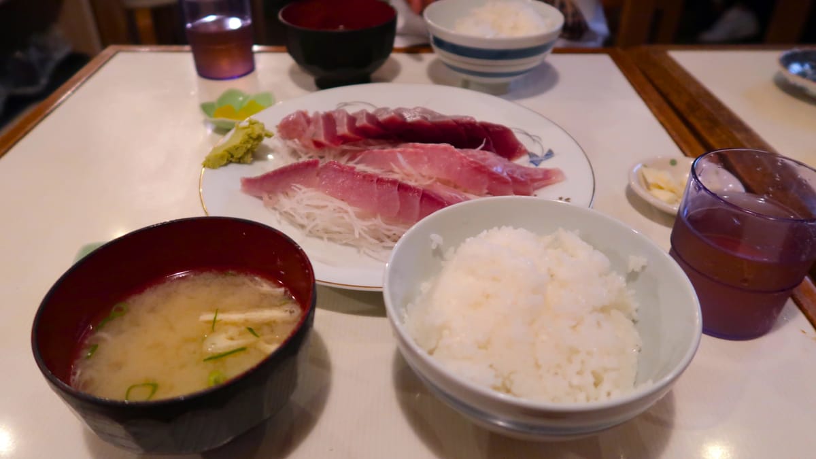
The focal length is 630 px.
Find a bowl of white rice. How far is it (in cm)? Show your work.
Location: (539, 316)
Edge pixels: (385, 281), (696, 348)
Size in pixels = √((696 - 385)² + (348 - 281)²) = 318 px
True size ≈ 12.6 cm
Distance from the camera = focal length × true size / size in pixels = 630 × 12.6 / 318 = 25.0 cm
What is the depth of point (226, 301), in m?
0.268
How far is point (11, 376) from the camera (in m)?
0.272
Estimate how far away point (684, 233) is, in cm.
30.3
